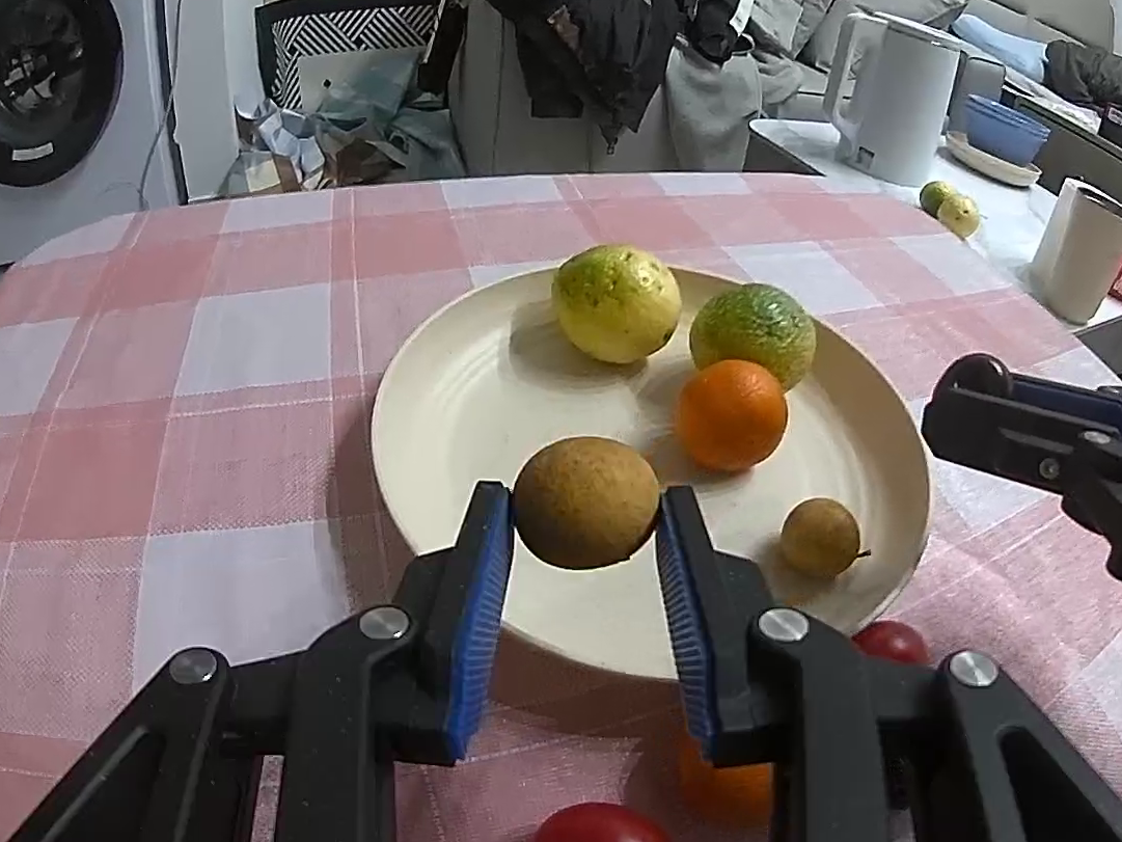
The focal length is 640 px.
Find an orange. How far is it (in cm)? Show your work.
Location: (731, 409)
Endpoints: (720, 471), (742, 361)
Apparent span = √((742 − 720)² + (471 − 361)²) = 112 px
Actual span ≈ 3.9 cm
Depth = focal length × actual span / apparent span = 640 × 3.9 / 112 = 22.3 cm
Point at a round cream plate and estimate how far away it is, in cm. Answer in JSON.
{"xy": [488, 381], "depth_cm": 25.4}
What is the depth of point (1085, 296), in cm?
52.9
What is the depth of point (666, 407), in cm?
25.5
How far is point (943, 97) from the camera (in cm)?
74.5
